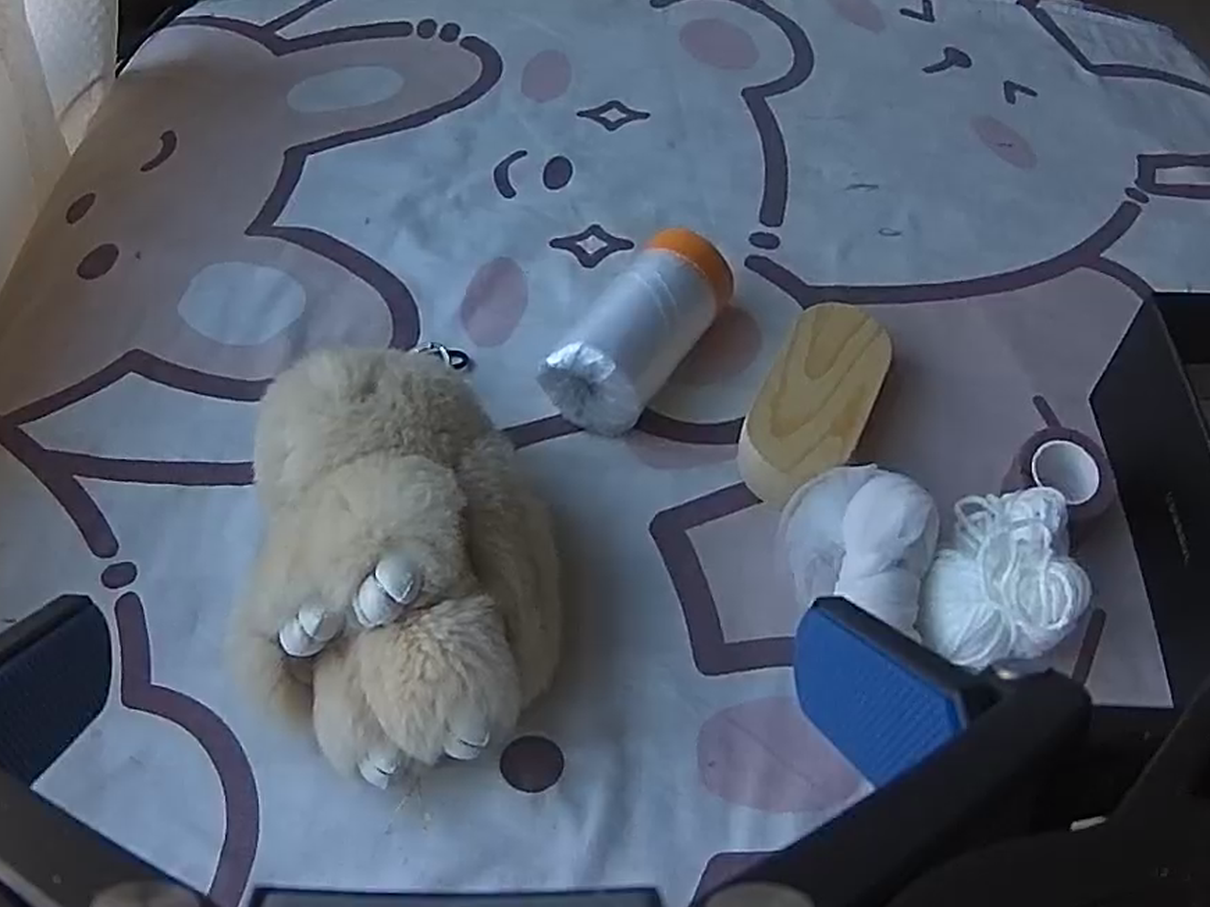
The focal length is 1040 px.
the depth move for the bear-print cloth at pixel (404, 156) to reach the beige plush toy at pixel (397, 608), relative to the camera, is closer
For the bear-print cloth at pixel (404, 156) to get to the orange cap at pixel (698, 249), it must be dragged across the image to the right.
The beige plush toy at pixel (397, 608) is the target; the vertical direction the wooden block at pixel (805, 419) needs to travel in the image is down.
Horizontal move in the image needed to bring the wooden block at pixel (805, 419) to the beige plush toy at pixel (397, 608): left.
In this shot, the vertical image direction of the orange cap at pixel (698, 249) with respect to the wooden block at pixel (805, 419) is up.
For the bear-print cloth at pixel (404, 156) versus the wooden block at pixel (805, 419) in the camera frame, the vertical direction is up.
